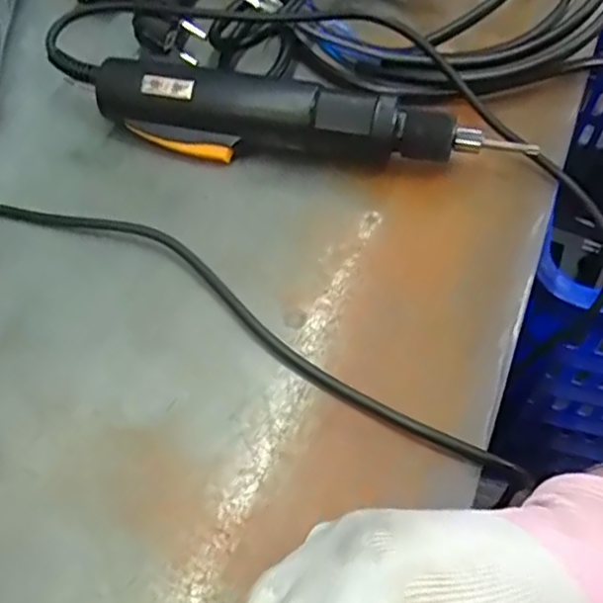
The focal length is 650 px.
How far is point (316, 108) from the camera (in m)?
0.352
